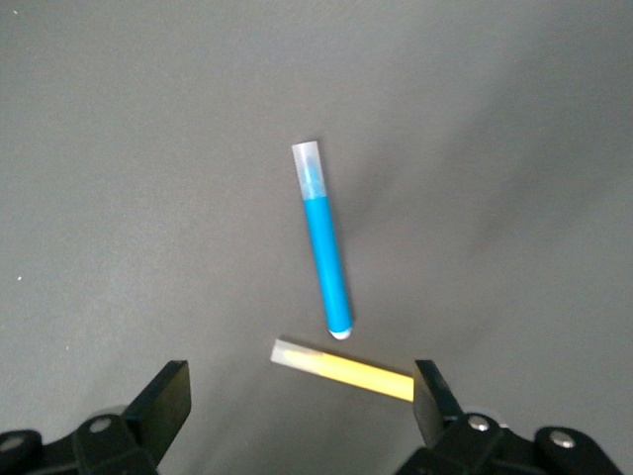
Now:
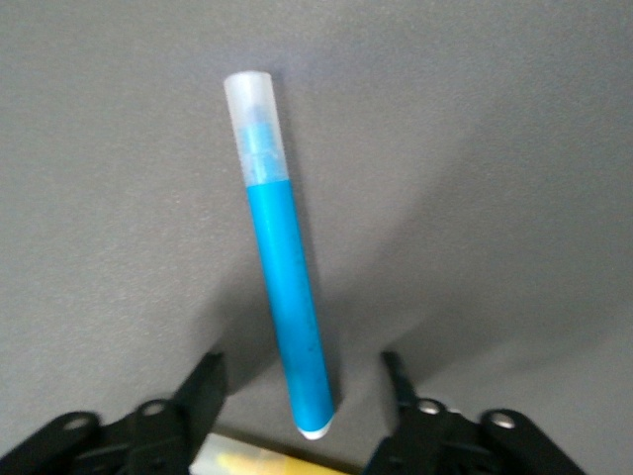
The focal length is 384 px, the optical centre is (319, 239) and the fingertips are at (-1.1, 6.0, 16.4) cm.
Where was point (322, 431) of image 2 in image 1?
[346, 334]
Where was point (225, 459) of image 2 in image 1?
[289, 354]
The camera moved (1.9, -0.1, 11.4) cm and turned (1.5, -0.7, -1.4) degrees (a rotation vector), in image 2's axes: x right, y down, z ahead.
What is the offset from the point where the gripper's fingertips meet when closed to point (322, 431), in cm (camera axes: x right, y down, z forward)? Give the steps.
In image 1: (346, 334)
Lens distortion: small
With the camera's turn undone = (346, 334) rotated by (-1.5, 0.7, 1.4) degrees = (348, 346)
Shift in y = 346 - 431 = -85 px
Pixels from centre = 346 - 239 = 107 px
Depth = (focal length × move down - pixels from centre × move ahead) / shift = (384 × (-0.1) - 107 × 11.4) / (-85) = (-38.4 - 1219.8) / (-85) = -1258.2 / (-85) = 14.8 cm
Right of the camera = (x - centre x) × depth / focal length = (322 - 319) × 14.8 / 384 = 0.1 cm
Down from the camera = (y - centre y) × depth / focal length = (431 - 239) × 14.8 / 384 = 7.4 cm
Offset = (right, down, depth) - fingertips = (0.1, 7.4, 14.8) - (-1.1, 6.0, 16.4) = (1.2, 1.4, -1.6) cm
Is that point where the fingertips would close? maybe
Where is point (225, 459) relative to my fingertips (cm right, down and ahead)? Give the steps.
In image 1: (289, 354)
Lens distortion: small
With the camera's turn undone = (289, 354) rotated by (-1.5, 0.7, 1.4) degrees = (291, 364)
Shift in y = 364 - 459 = -95 px
Pixels from centre = 364 - 239 = 125 px
Depth = (focal length × move down - pixels from centre × move ahead) / shift = (384 × (-0.1) - 125 × 11.4) / (-95) = (-38.4 - 1425) / (-95) = -1463.4 / (-95) = 15.4 cm
Right of the camera ≈ -3.8 cm
Down from the camera ≈ 9.0 cm
Offset = (right, down, depth) - fingertips = (-3.8, 9.0, 15.4) - (-1.1, 6.0, 16.4) = (-2.7, 3.0, -1.0) cm
Is that point where the fingertips would close? no
